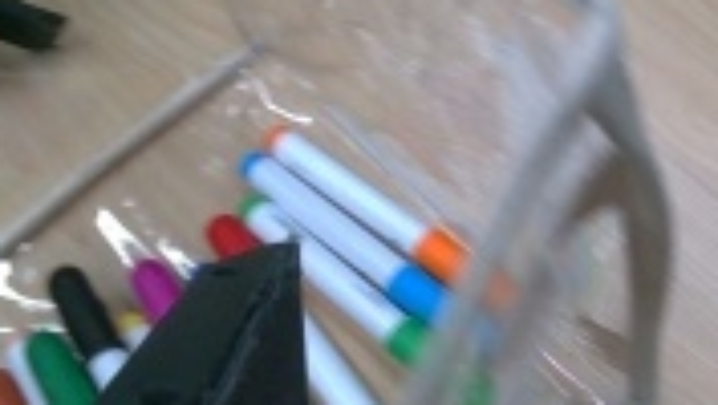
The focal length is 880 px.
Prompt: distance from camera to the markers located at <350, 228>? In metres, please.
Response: Approximately 0.36 m.

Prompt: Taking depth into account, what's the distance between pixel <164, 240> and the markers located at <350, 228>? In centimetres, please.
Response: Just about 8 cm.

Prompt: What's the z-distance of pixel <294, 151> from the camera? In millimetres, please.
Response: Pixel <294, 151> sits about 380 mm away.

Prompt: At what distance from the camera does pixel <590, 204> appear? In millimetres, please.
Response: It's about 166 mm away.

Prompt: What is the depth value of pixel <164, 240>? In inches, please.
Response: Looks like 15 in.

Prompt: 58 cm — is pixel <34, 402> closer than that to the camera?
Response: yep

